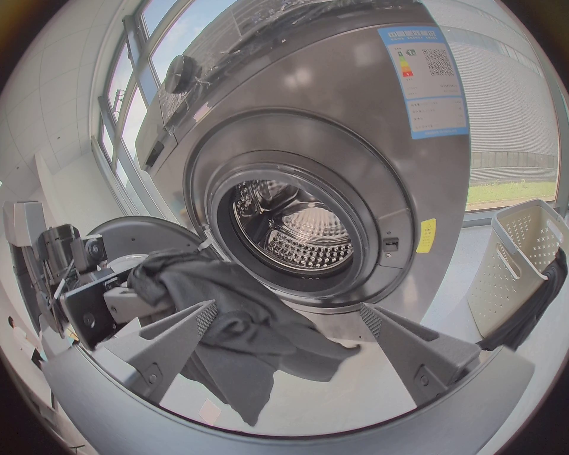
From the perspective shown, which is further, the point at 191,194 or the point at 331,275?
the point at 331,275

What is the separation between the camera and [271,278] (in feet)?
1.357

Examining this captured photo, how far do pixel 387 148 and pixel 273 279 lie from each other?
386 millimetres

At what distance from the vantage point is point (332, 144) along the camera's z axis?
0.150 m

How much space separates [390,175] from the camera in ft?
0.463

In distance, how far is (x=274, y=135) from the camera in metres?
0.169

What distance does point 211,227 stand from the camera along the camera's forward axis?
34.7cm

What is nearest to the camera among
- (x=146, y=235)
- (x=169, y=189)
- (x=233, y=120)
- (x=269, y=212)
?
(x=233, y=120)

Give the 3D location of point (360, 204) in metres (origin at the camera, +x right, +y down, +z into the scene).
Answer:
(0.097, -0.029, 0.183)

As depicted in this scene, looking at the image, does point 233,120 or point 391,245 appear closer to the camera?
point 233,120

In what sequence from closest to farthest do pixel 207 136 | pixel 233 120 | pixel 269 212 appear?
pixel 233 120 < pixel 207 136 < pixel 269 212

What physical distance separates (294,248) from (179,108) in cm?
49.0

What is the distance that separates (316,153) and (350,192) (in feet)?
0.204

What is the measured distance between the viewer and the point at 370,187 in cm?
16.3

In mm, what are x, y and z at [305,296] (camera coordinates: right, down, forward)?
(53, 177, 370)

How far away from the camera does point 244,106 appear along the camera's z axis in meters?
0.150

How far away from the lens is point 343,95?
112mm

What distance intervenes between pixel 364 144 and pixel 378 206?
0.078 meters

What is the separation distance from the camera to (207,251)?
0.369 meters

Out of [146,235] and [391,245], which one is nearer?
[391,245]

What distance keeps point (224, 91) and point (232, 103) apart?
0.064 feet

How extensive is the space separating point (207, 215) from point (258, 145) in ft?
0.710

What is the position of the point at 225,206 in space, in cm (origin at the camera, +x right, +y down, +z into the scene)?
(-13.2, -4.7, 32.9)
